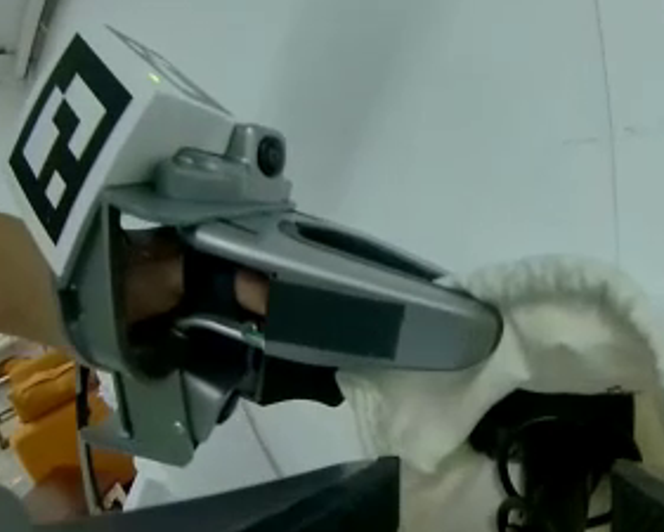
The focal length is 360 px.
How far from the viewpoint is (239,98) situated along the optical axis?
74.6 centimetres

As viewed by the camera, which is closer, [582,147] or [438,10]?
[582,147]

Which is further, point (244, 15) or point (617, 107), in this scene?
point (244, 15)

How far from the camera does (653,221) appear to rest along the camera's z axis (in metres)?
0.278

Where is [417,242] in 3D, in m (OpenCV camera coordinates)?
(0.121, -0.035, 0.517)

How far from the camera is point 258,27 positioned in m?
0.670

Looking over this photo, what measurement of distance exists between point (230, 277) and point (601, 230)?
0.390m

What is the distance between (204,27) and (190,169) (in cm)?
89.3

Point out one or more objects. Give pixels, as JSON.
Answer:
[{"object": "black hair dryer", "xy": [561, 448]}]

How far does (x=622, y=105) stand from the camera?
10.92 inches

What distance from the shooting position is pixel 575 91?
1.026ft

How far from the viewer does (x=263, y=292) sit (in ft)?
0.389

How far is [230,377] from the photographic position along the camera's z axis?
14.7cm

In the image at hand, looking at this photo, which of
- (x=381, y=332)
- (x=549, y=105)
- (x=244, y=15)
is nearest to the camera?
(x=381, y=332)

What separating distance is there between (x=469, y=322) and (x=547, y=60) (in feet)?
1.270

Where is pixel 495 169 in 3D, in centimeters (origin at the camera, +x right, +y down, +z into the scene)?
(19.3, -12.6, 40.6)

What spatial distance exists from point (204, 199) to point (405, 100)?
1.385ft

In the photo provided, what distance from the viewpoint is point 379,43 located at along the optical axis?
488mm
